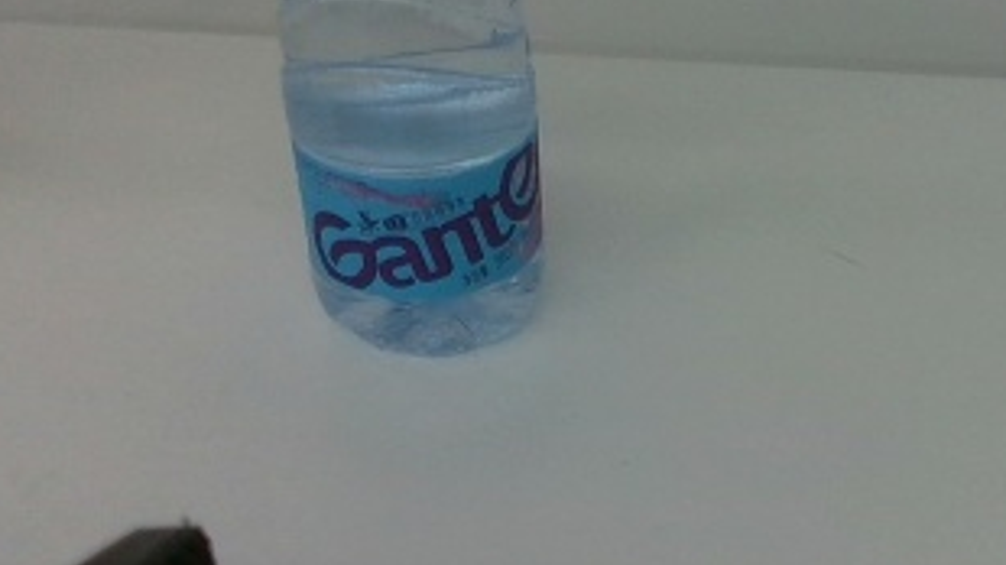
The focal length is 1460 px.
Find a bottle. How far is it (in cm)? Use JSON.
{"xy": [407, 69], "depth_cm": 36.7}
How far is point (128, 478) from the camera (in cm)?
36.6
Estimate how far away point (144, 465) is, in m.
0.370
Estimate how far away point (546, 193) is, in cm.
49.7
